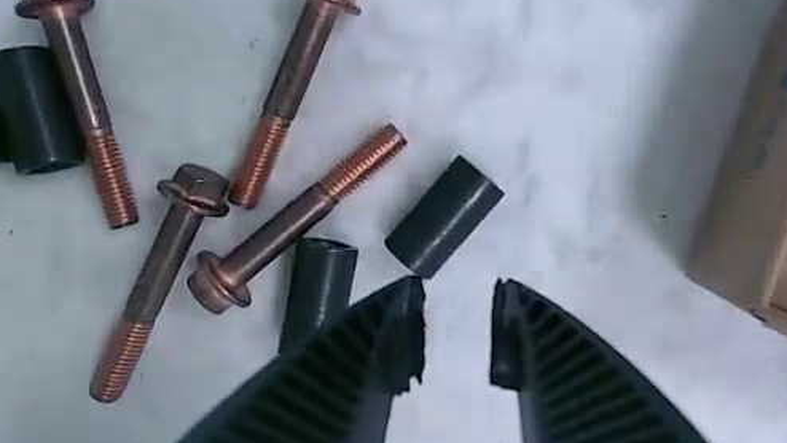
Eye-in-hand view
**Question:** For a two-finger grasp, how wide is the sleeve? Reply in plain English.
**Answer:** 1.8 centimeters wide.

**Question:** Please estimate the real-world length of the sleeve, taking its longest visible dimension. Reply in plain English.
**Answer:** My estimate is 3.6 centimeters.

